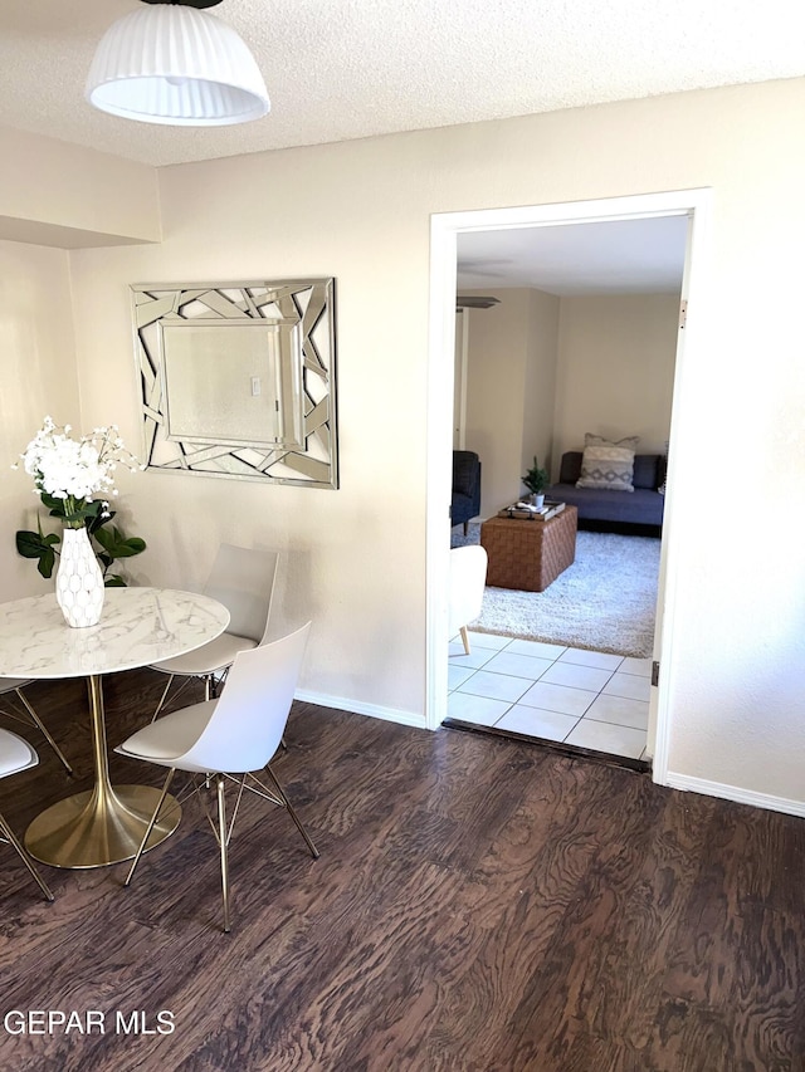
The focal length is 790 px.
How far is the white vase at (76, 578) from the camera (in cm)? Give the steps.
Edges: (79, 528), (79, 629)
True span: about 32.6 cm
Apparent span = 629 - 528 = 101 px
Distance from the camera = focal length * true span / apparent span = 790 * 32.6 / 101 = 255.0 cm
